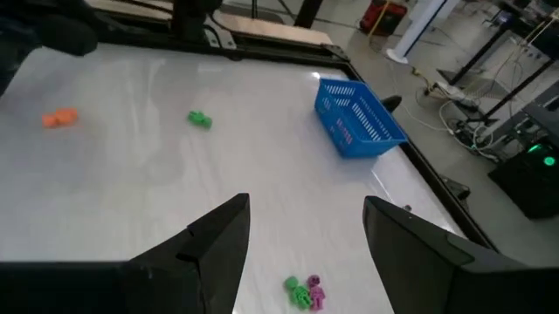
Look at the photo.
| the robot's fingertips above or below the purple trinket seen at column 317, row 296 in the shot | above |
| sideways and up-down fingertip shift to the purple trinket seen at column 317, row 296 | 1.1 inches right, 7.3 inches down |
